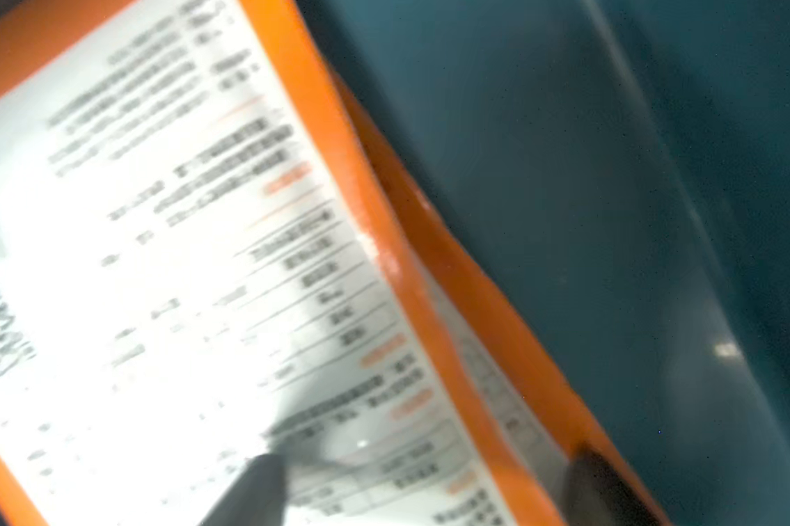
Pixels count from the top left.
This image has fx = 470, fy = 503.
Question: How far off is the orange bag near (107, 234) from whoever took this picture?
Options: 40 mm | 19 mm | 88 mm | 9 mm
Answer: 88 mm

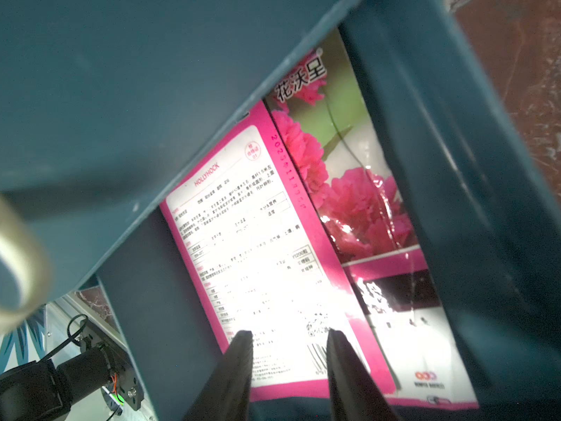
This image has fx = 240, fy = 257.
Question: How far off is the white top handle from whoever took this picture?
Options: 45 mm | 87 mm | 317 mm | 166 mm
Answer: 45 mm

